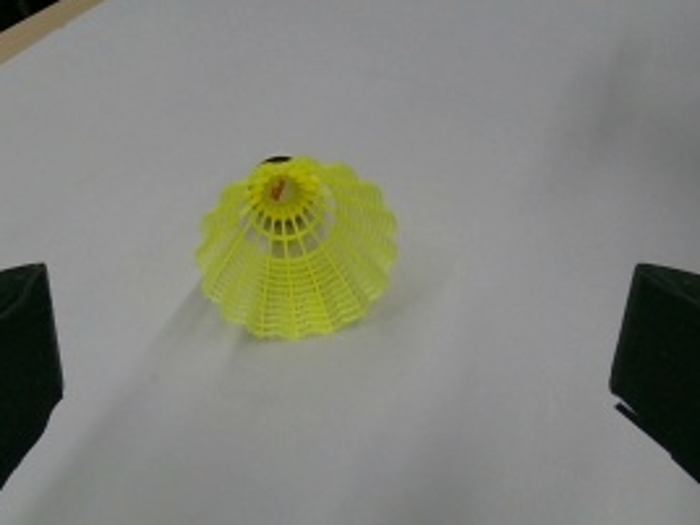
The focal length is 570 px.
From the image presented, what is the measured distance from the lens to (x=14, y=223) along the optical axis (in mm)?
237

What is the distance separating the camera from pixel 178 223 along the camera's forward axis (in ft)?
0.778

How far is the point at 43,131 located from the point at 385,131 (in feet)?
0.588

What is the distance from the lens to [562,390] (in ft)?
0.600

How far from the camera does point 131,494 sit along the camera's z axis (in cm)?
15.5

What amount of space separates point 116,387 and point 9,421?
0.371ft

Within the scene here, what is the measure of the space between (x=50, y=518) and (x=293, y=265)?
116 millimetres

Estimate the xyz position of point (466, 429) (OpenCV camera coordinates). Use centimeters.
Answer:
(3.5, 5.0, 17.3)

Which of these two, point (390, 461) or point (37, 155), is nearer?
point (390, 461)

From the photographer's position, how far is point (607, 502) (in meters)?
0.158

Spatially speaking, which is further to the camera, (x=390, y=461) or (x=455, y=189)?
(x=455, y=189)

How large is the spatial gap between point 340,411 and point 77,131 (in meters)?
0.213

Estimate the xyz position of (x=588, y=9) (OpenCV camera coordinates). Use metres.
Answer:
(0.151, -0.161, 0.380)

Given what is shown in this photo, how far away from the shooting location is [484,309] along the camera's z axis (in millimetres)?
206

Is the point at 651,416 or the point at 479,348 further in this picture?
the point at 479,348

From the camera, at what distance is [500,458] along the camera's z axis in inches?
6.56

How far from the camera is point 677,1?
0.384 m
